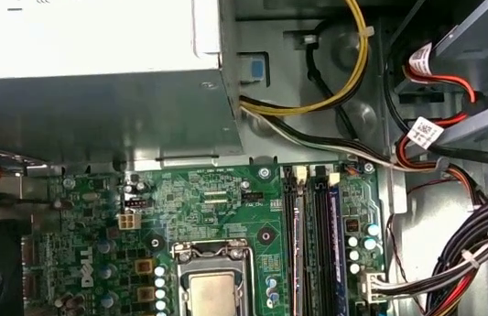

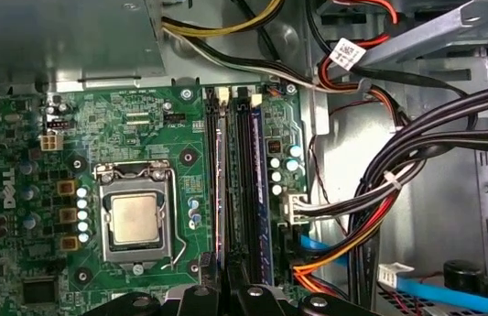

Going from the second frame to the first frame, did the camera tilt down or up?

up

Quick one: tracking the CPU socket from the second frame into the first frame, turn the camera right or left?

right

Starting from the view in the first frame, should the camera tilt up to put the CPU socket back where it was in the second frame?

no

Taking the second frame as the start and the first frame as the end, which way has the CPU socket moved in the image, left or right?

right

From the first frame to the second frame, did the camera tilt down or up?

down

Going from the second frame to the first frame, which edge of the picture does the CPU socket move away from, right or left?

left

